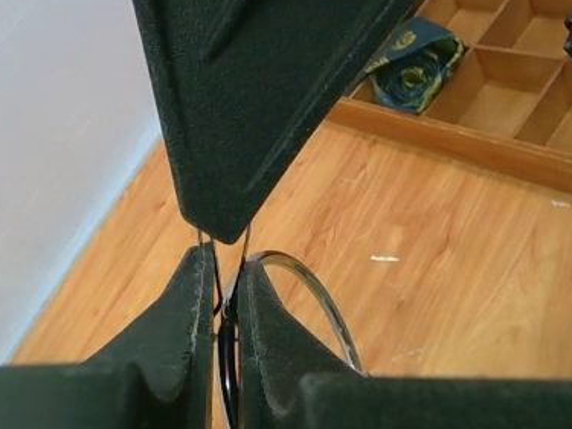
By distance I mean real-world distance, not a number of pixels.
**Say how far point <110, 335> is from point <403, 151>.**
37.2 cm.

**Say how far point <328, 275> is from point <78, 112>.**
41.5 cm.

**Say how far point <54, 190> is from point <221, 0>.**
71.3 cm.

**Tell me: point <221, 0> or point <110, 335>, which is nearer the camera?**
Point <221, 0>.

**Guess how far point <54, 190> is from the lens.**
75.3 cm.

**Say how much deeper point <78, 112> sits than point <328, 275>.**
20.4 cm.

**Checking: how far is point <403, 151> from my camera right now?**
58.4 cm.

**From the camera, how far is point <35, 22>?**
68.9 cm.

